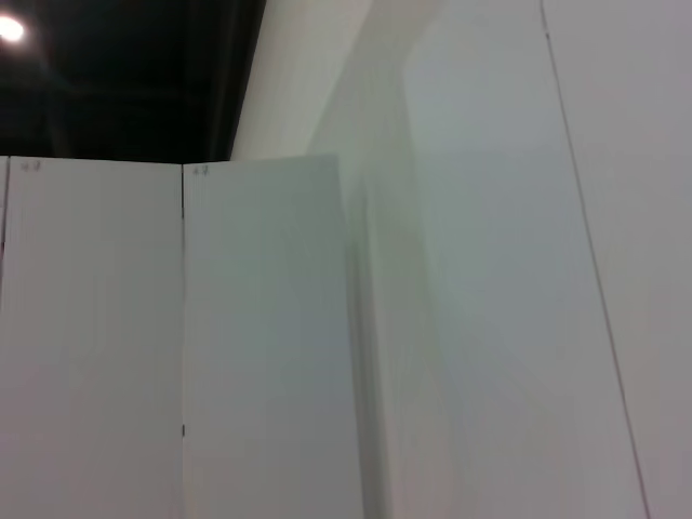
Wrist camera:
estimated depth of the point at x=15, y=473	128.4 centimetres.
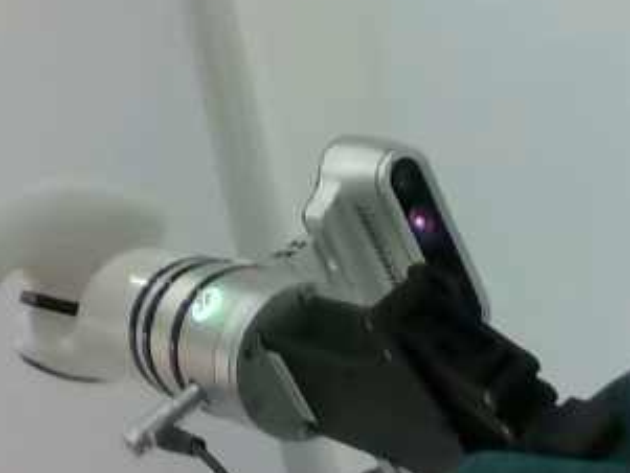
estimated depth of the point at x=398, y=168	49.0 centimetres.
